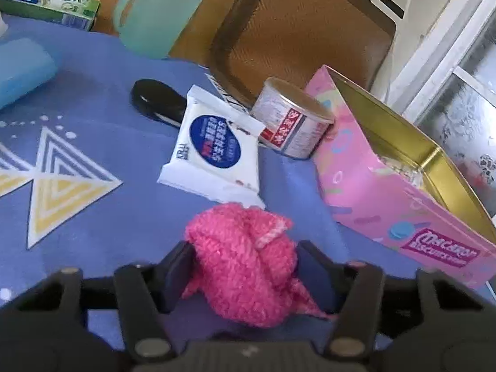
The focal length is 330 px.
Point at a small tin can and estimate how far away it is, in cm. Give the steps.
Position in the image: (292, 118)
Edges: (255, 100), (320, 139)
Apparent size = √((320 - 255)² + (139 - 100)²) = 76 px
Real size ≈ 7.9 cm
Distance = focal length · real size / apparent size = 330 · 7.9 / 76 = 34.3 cm
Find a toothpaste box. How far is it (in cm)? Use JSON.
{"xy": [43, 0], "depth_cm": 30.8}
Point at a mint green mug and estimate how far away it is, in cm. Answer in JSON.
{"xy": [156, 14], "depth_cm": 35.3}
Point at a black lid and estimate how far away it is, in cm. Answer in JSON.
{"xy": [155, 99], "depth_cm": 26.6}
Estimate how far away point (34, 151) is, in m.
0.171
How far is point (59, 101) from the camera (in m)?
0.218
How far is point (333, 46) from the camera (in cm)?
55.6
